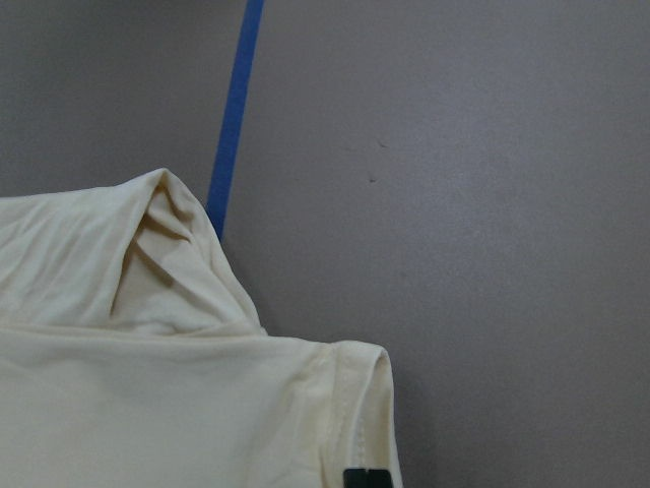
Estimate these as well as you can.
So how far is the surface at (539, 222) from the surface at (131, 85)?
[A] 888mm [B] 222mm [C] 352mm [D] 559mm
B
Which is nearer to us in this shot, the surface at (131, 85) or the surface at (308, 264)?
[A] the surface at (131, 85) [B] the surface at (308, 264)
B
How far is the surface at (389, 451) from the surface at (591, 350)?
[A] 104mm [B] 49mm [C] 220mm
A
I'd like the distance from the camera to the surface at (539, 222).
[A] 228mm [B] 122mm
A
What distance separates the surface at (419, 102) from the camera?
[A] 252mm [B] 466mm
A
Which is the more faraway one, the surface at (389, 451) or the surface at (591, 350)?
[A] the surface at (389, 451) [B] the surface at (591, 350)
B
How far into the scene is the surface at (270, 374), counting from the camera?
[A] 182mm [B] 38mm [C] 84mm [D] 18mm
A
